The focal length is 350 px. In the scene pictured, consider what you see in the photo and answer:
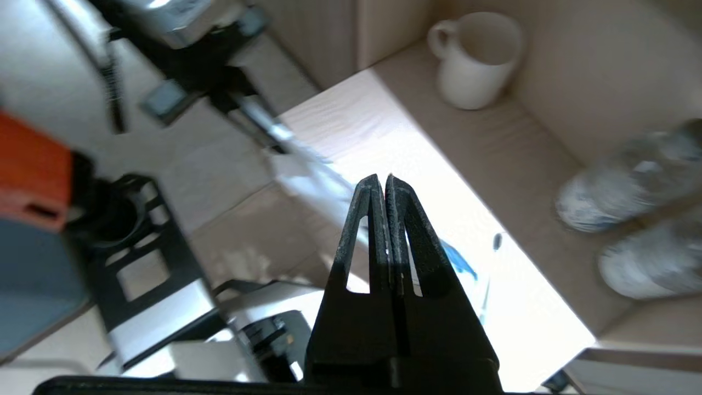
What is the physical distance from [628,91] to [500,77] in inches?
5.50

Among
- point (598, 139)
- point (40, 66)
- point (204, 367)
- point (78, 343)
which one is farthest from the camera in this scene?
point (40, 66)

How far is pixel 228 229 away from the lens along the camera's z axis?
4.256 feet

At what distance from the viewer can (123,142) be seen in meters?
1.49

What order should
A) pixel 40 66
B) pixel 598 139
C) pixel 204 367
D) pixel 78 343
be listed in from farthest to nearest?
pixel 40 66 > pixel 78 343 > pixel 598 139 > pixel 204 367

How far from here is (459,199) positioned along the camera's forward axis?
46.7 cm

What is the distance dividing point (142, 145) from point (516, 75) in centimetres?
147.1

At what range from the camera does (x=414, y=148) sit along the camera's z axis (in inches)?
19.70

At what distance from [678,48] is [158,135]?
160.8cm

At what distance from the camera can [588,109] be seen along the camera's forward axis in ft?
1.47

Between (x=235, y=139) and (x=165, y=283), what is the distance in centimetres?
100.5

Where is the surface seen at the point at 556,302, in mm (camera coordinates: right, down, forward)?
(240, 124, 413)

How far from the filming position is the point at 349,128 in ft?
1.70

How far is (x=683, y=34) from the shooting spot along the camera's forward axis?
1.111 feet

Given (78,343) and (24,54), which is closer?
(78,343)

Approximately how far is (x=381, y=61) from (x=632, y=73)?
0.33m

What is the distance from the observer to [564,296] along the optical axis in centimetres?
41.5

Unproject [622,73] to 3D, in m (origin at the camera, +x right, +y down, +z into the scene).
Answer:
(0.307, -0.139, 0.399)

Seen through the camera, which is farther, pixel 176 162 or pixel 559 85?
pixel 176 162

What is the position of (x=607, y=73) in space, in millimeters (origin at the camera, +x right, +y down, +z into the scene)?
(302, -143, 415)

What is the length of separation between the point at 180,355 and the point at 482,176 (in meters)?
0.40

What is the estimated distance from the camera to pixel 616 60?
40.1 cm

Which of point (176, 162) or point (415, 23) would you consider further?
point (176, 162)
